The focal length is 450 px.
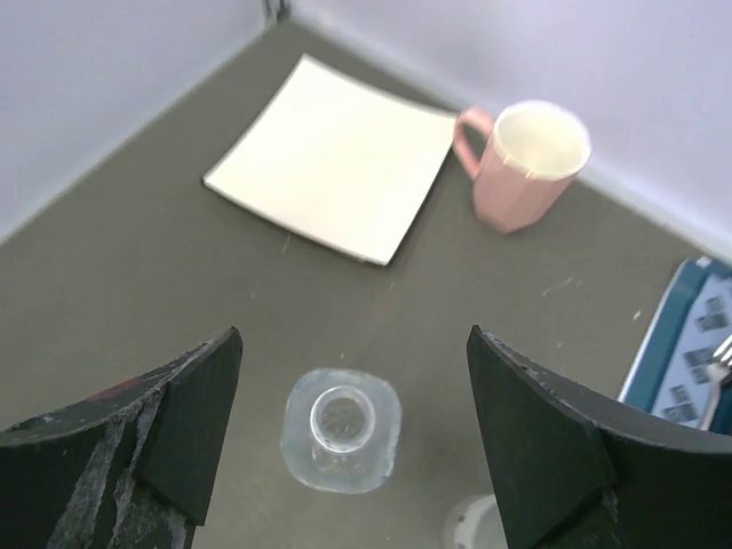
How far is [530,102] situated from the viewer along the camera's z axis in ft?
1.710

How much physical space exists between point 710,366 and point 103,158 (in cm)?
67.6

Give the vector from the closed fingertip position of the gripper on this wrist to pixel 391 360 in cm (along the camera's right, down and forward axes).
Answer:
(2.7, 5.6, 26.3)

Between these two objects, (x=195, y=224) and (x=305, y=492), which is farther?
(x=195, y=224)

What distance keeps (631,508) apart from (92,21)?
581 mm

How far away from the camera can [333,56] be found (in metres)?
0.579

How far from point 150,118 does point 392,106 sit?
0.297 meters

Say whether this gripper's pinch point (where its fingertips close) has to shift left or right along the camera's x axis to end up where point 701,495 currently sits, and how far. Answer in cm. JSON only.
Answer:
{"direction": "right", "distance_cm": 4.3}

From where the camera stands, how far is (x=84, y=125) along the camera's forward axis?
0.502 m

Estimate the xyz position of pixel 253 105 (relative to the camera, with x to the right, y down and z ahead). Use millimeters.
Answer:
(-135, -207, 535)

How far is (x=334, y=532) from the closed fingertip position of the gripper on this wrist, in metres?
0.274

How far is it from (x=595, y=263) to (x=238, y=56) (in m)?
0.495

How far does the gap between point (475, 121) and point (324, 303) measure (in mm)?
220

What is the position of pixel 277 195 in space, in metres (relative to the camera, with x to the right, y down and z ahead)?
(-0.092, -0.086, 0.465)

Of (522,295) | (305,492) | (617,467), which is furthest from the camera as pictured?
(522,295)

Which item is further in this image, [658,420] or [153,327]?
[153,327]

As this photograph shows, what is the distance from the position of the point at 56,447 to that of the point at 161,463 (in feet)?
0.112

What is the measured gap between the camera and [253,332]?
1.374 feet

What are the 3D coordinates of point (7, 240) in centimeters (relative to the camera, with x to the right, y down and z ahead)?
(-36.3, -3.8, 44.8)

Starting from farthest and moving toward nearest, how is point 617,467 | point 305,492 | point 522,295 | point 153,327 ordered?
point 522,295
point 153,327
point 305,492
point 617,467

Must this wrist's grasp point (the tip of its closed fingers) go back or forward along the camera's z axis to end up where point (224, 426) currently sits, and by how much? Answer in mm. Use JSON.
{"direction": "back", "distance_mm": 18}

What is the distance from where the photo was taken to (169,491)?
0.093 m

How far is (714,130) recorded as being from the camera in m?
0.425

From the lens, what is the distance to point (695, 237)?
48.5 cm

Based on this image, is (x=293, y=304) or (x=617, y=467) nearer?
(x=617, y=467)

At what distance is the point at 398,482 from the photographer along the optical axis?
0.371 metres

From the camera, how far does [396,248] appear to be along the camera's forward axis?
0.437 metres
